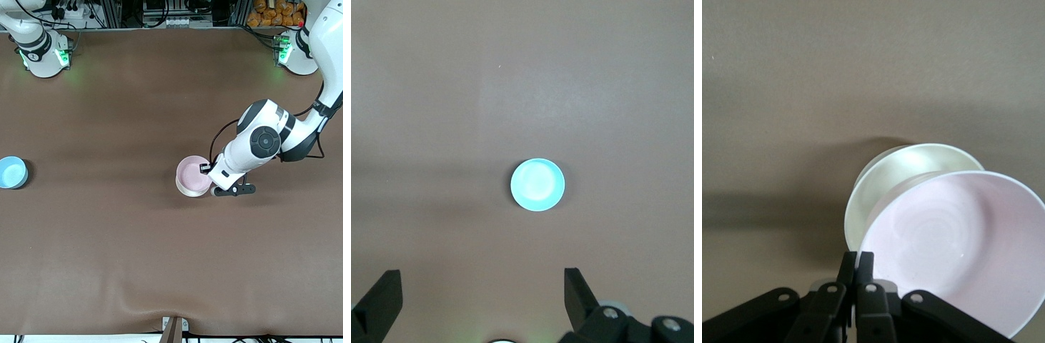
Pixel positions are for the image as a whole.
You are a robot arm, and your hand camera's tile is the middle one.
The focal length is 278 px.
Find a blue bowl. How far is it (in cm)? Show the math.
Position in the image: (538, 185)
Edges: (510, 184), (565, 184)
Apparent span = 565 - 510 = 55 px
True span ≈ 12.5 cm
Distance = focal length × true span / apparent span = 278 × 12.5 / 55 = 63.2 cm
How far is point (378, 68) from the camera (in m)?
0.627
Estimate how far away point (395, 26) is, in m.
0.612
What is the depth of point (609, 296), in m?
0.699
